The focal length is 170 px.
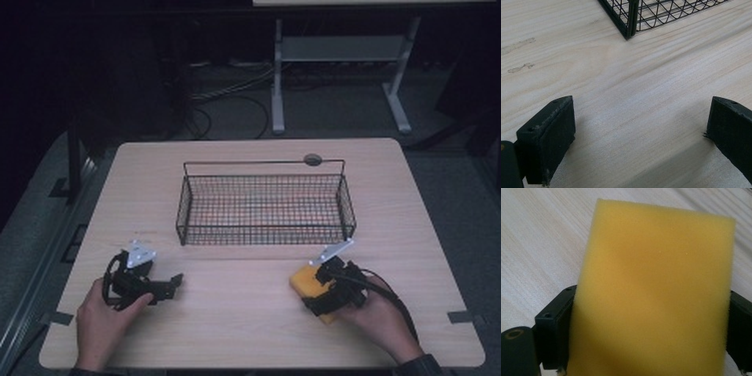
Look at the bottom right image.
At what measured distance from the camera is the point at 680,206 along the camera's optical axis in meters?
0.12

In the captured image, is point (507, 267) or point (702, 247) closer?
point (702, 247)

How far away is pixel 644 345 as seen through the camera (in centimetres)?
7.0

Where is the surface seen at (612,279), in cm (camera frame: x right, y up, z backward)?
(-0.6, 0.1, -7.3)

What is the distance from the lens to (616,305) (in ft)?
0.23

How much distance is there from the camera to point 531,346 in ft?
0.18

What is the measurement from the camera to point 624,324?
0.07 m

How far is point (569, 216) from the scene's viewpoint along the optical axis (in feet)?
0.40

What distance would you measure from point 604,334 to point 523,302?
0.235 ft

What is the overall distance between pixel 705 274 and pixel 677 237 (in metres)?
0.02

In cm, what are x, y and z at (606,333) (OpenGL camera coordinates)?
(-0.8, -2.1, -7.1)

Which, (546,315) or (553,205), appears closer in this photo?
(546,315)

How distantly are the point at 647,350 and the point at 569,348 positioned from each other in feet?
0.11

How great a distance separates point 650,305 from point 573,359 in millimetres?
41

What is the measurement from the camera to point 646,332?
0.07 metres

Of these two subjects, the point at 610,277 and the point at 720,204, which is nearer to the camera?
the point at 610,277

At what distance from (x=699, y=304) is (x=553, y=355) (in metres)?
0.06

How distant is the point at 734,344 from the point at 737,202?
10.2 centimetres

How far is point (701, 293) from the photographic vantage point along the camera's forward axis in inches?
2.81

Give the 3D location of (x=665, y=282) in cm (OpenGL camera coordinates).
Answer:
(1.6, 0.0, -7.2)

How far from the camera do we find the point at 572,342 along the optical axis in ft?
0.25
